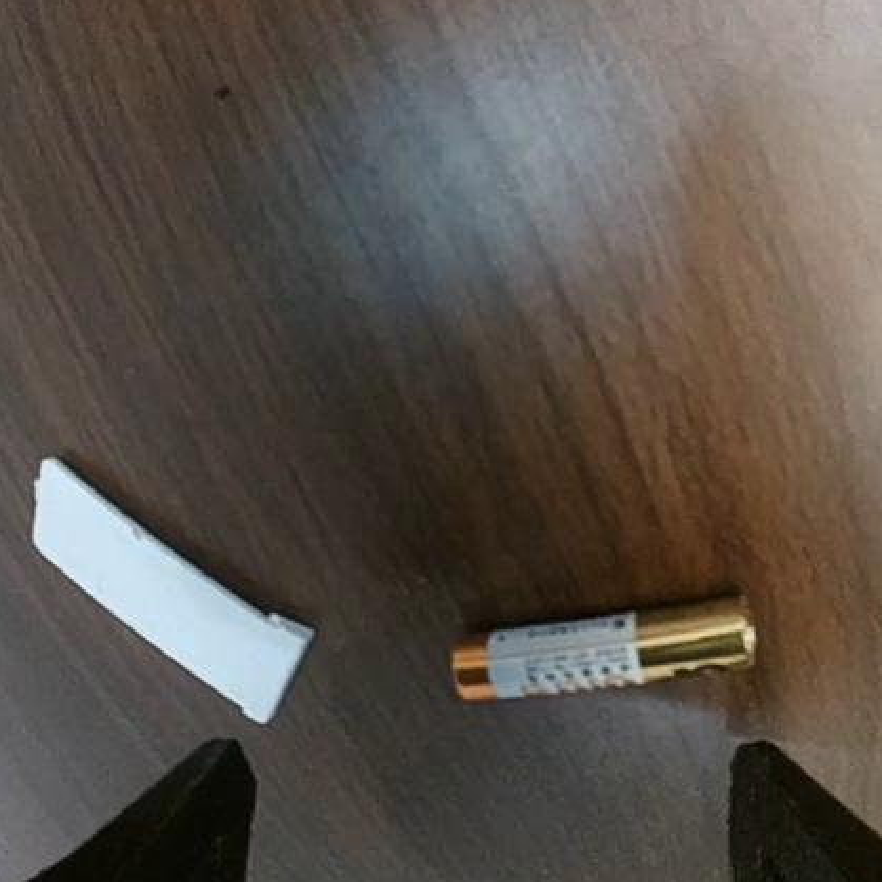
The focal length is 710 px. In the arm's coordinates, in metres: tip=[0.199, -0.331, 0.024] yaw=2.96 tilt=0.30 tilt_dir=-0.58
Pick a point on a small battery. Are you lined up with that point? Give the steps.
Small battery: pixel (647, 647)
Spot straight below the gripper: (520, 706)
Offset right in the picture ≈ 0.020 m
Offset up in the picture ≈ 0.021 m
Picture right, in the arm's axes = (cos(yaw), sin(yaw)) = (cos(2.96), sin(2.96)) = (-0.984, 0.181)
Picture up, in the arm's axes = (-sin(yaw), cos(yaw)) = (-0.181, -0.984)
Move = offset right × picture right + offset up × picture up = 0.020 × (-0.984, 0.181) + 0.021 × (-0.181, -0.984) = (-0.023, -0.017) m
Goal = tip + move = (0.199, -0.331) + (-0.023, -0.017) = (0.176, -0.348) m
Distance to move = √((-0.023)² + (-0.017)²) = 0.029 m
Lined up (within 0.02 m)? 0.029 ≥ 0.02, so no
